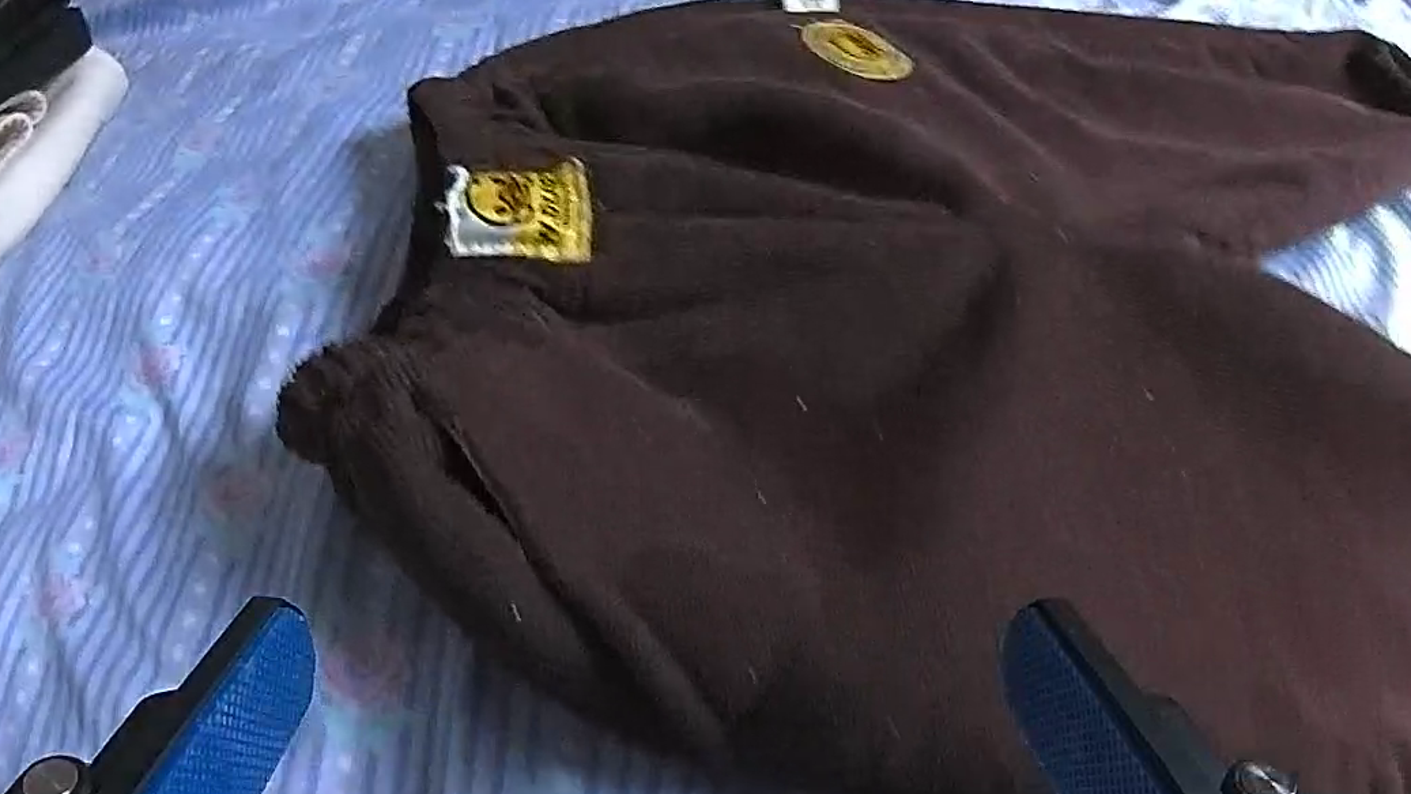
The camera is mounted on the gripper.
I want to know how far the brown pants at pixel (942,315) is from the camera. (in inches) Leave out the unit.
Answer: 7.9
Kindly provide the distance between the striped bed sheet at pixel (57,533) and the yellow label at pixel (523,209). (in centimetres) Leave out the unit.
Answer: 17.0
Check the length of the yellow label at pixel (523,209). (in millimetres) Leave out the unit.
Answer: 41
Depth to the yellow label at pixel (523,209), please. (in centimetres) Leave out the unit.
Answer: 22.9
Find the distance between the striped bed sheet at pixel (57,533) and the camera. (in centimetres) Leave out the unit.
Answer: 19.7
